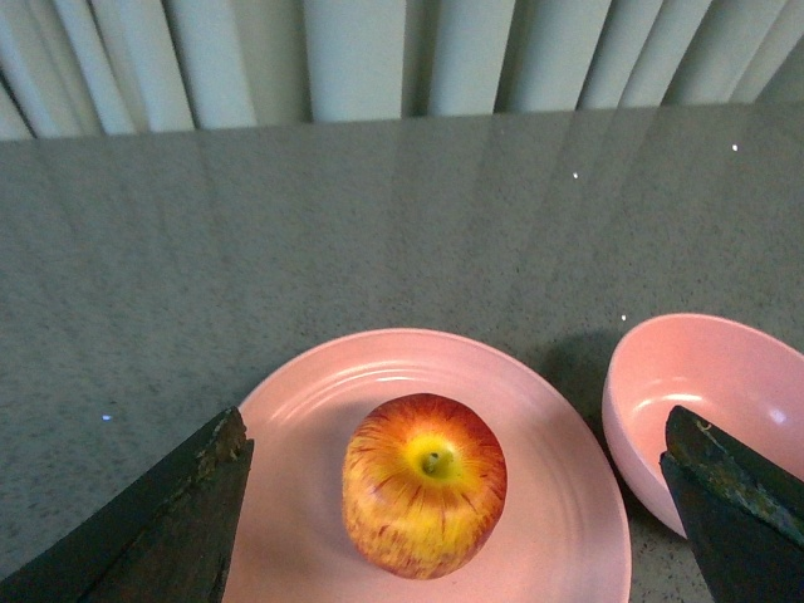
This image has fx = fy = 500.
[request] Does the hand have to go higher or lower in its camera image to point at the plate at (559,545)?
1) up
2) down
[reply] 2
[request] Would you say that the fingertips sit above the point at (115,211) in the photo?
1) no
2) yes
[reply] 1
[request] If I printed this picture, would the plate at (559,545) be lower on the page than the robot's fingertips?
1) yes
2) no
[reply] 1
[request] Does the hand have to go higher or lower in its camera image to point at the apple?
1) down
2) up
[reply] 1
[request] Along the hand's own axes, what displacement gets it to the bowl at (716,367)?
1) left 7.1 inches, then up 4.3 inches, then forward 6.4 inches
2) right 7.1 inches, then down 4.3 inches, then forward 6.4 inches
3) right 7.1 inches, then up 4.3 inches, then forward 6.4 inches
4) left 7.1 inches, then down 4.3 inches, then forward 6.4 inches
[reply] 2
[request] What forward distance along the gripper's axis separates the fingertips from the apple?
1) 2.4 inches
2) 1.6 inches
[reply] 1
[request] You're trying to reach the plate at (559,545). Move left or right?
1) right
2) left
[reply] 1
